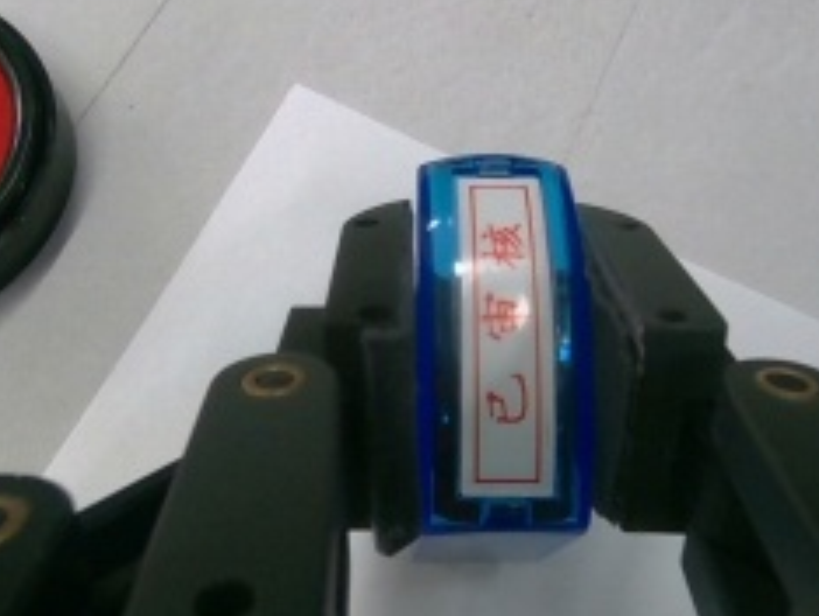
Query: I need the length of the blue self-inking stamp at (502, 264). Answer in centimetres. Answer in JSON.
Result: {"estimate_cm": 4.3}
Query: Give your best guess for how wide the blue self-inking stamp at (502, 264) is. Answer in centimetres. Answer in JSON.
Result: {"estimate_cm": 2.0}
